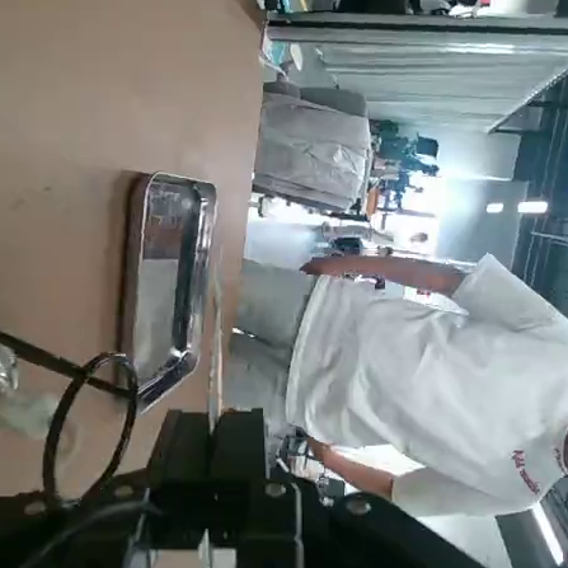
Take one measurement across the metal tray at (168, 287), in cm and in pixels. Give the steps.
Real size ≈ 27.0 cm
Edge pixels: (151, 406), (176, 175)
Size in pixels = sqrt((176 - 151)^2 + (406 - 175)^2) = 232 px
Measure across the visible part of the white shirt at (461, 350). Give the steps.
Real size ≈ 41.4 cm
Edge pixels: (391, 443), (517, 278)
Size in pixels = sqrt((517 - 391)^2 + (443 - 278)^2) = 208 px
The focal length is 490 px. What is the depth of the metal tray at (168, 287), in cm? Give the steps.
Distance from the camera = focal length * real size / size in pixels = 490 * 27.0 / 232 = 57.0 cm
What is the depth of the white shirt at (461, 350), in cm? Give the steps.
Distance from the camera = focal length * real size / size in pixels = 490 * 41.4 / 208 = 97.5 cm
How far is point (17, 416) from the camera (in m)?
0.248
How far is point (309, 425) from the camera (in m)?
1.042
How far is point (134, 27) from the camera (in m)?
0.448
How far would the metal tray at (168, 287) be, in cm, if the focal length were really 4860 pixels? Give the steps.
Distance from the camera = focal length * real size / size in pixels = 4860 * 27.0 / 232 = 565.6 cm
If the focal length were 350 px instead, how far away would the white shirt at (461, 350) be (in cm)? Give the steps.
Distance from the camera = focal length * real size / size in pixels = 350 * 41.4 / 208 = 69.7 cm
